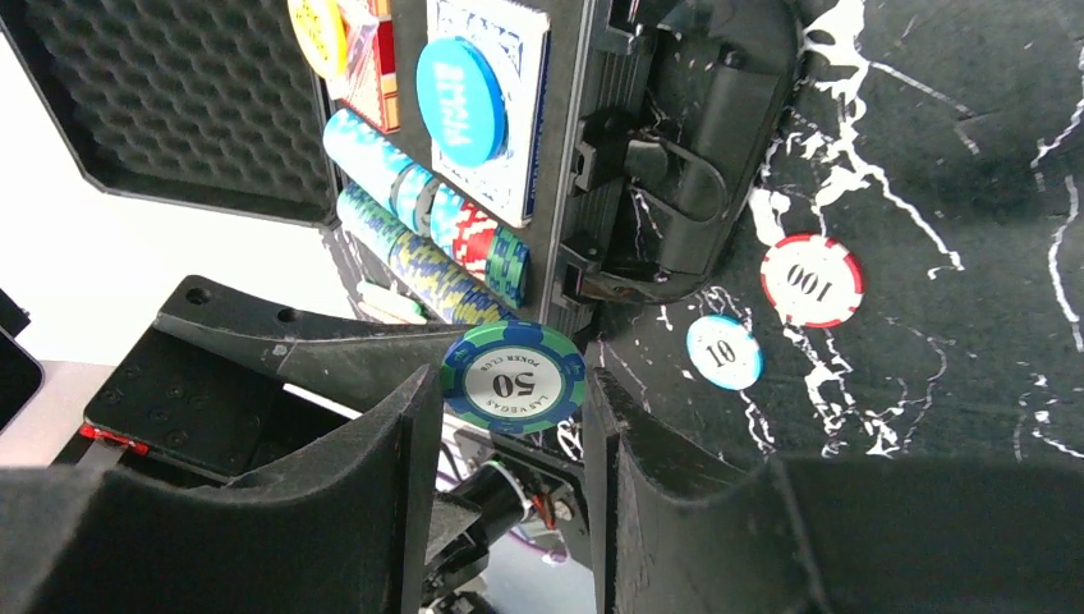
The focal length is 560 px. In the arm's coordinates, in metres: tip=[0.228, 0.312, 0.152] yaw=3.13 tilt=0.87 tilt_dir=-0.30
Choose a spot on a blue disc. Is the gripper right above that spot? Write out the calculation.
Blue disc: pixel (460, 101)
Going straight down, the gripper lands at: (513, 378)
Error right in the picture ≈ -0.100 m
Error up in the picture ≈ 0.039 m
Picture right, in the arm's axes = (cos(yaw), sin(yaw)) = (cos(3.13), sin(3.13)) = (-1.000, 0.012)
Picture up, in the arm's axes = (-sin(yaw), cos(yaw)) = (-0.012, -1.000)
Move = error right × picture right + error up × picture up = -0.100 × (-1.000, 0.012) + 0.039 × (-0.012, -1.000) = (0.100, -0.040) m
Target = tip + move = (0.228, 0.312) + (0.100, -0.040) = (0.328, 0.272) m
Length of the move = √(0.100² + (-0.040)²) = 0.108 m
Lined up (within 0.02 m)? 0.108 ≥ 0.02, so no
